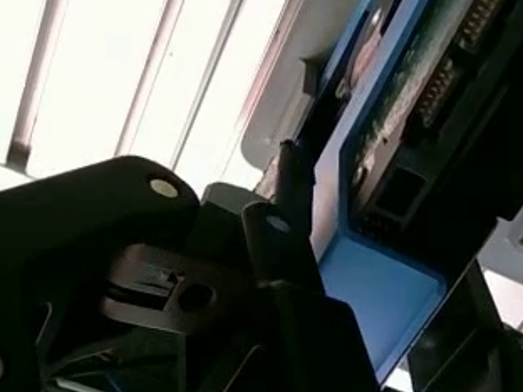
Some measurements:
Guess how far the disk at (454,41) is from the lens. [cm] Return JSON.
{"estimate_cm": 10.2}

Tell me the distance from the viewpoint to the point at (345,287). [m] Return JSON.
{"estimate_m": 0.113}

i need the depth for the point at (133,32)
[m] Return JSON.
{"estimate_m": 0.257}

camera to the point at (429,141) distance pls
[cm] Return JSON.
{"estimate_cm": 10.6}

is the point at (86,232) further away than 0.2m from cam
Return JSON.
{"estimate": false}

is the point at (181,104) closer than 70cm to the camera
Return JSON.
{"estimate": true}

